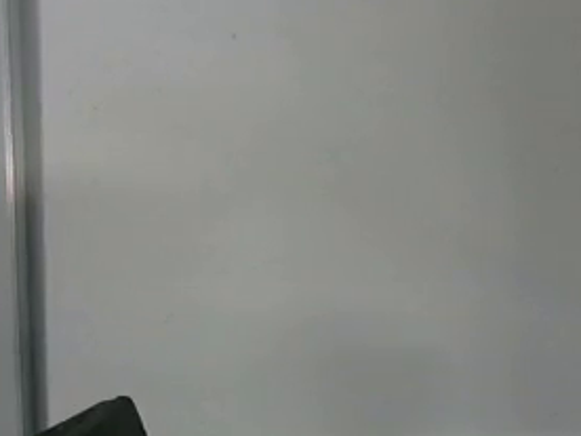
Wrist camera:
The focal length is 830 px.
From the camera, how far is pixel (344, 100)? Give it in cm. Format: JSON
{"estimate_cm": 25.1}
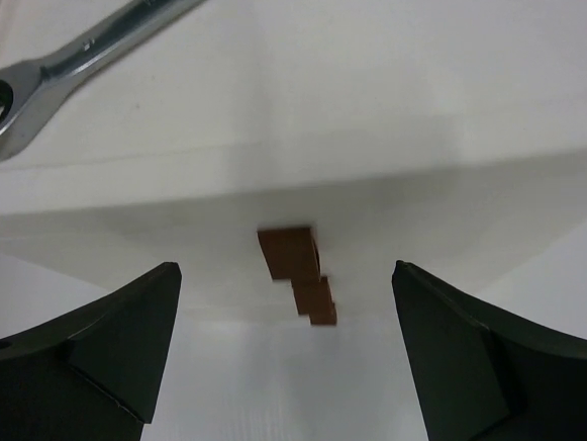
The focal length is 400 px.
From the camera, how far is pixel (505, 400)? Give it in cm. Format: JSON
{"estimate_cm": 7.4}
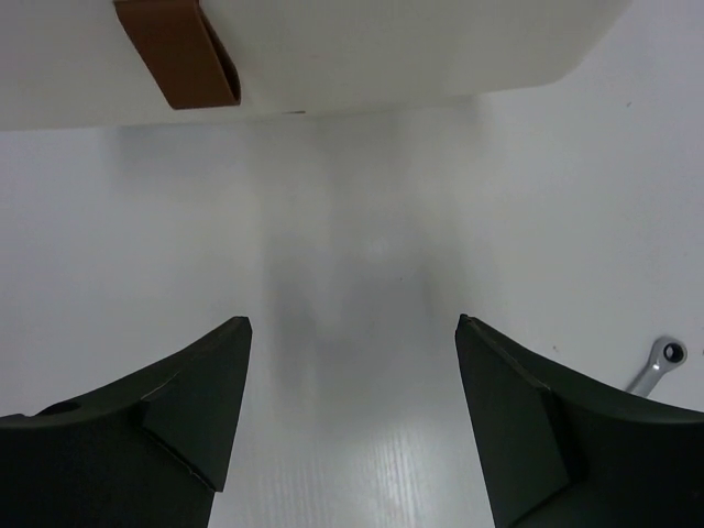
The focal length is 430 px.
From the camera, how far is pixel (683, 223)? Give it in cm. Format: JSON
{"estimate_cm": 29.5}
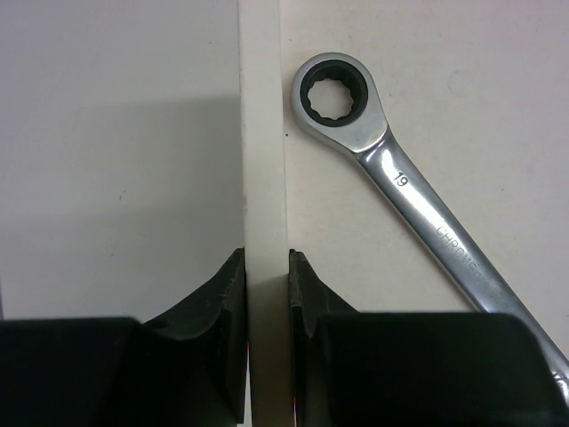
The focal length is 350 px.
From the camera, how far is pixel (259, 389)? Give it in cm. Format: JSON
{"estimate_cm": 10.4}
